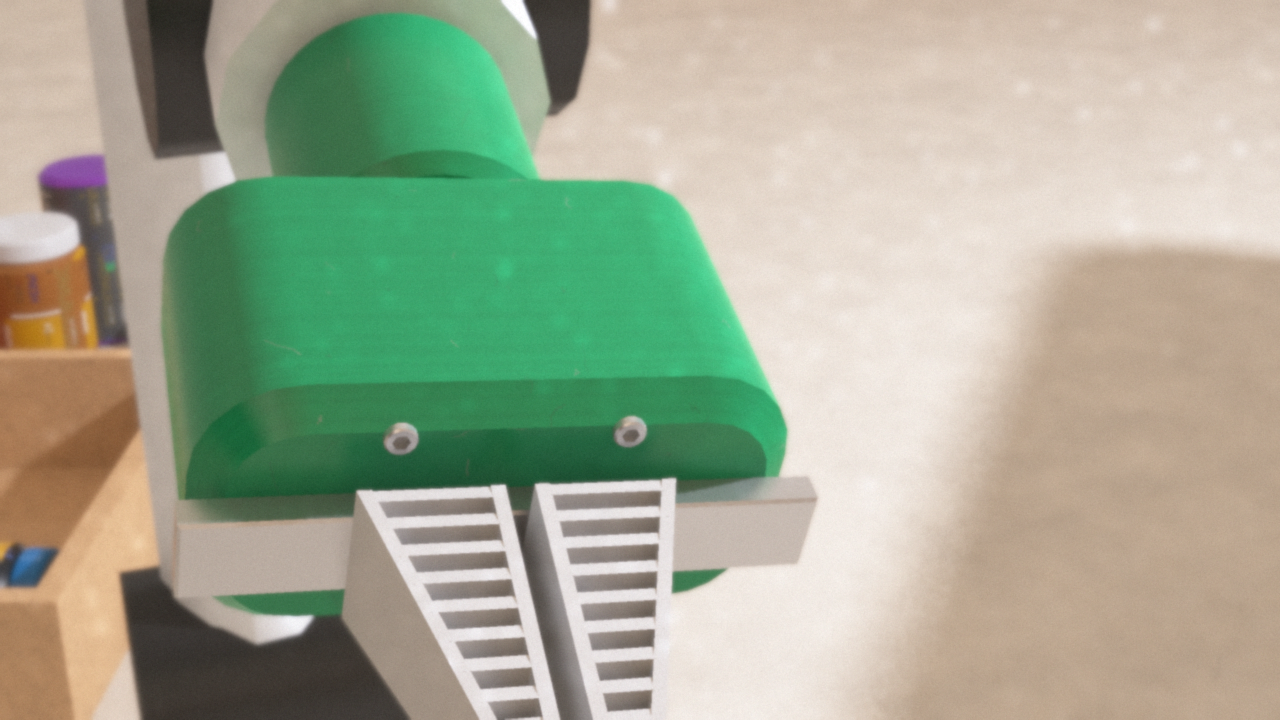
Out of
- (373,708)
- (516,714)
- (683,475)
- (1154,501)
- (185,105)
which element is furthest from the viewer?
(1154,501)

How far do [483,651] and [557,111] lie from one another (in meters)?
0.207

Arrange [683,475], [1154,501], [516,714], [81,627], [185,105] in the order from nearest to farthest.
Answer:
[516,714]
[683,475]
[185,105]
[81,627]
[1154,501]

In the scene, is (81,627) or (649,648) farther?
(81,627)

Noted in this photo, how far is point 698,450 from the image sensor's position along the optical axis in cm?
29.2

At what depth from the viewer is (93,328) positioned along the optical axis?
4.160 feet

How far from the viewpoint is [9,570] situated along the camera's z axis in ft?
3.052

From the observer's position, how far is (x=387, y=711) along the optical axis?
65.5 cm

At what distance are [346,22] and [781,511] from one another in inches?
5.12

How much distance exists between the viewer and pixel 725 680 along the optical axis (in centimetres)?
93.6

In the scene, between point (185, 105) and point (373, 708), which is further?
point (373, 708)

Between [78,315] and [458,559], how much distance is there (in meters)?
1.037

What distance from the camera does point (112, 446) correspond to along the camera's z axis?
3.803 feet

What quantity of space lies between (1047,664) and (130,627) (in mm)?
481

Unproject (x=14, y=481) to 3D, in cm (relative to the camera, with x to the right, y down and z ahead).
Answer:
(-37.2, 7.2, 115.1)

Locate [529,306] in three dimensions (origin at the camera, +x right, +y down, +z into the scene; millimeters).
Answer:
(-17, -8, 295)

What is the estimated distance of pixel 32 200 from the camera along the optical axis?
5.483ft

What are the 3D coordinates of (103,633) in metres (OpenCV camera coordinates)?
(-0.259, 0.132, 0.936)

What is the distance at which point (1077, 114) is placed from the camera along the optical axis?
1.850 meters

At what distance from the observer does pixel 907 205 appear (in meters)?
1.605

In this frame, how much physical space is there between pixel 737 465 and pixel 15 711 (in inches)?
26.97

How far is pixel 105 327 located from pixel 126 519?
0.403m
